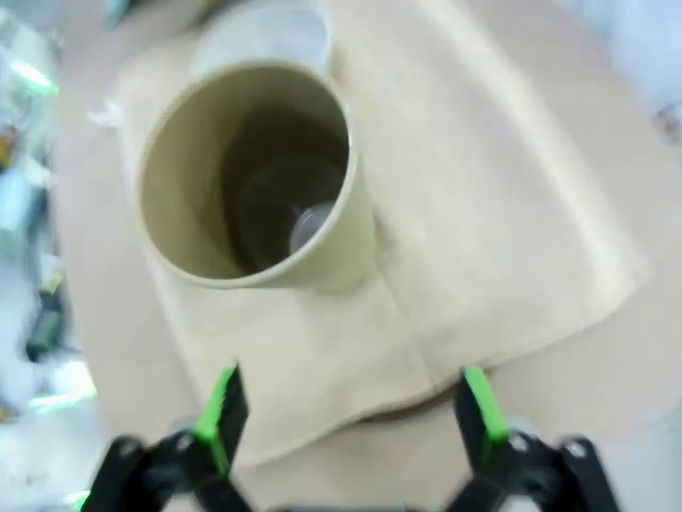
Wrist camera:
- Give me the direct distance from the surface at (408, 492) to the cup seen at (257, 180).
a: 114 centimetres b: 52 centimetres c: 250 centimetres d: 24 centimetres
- d
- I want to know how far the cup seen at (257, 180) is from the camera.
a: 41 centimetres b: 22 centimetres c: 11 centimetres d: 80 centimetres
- b
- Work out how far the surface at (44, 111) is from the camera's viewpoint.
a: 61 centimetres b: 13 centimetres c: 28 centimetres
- a
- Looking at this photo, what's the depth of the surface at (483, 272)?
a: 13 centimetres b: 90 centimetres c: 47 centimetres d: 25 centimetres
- d
